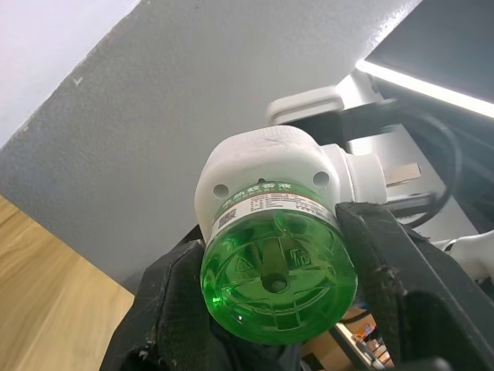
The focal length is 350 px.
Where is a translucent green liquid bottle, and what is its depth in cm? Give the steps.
Position in the image: (279, 278)
Edges: (244, 190), (300, 341)
Apparent size = sqrt((300 - 244)^2 + (341 - 190)^2) = 161 px
Physical size ≈ 4.8 cm
Distance = focal length * physical size / apparent size = 350 * 4.8 / 161 = 10.4 cm
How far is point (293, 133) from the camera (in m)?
0.13
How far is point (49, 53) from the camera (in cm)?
52.8
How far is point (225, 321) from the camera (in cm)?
10.3
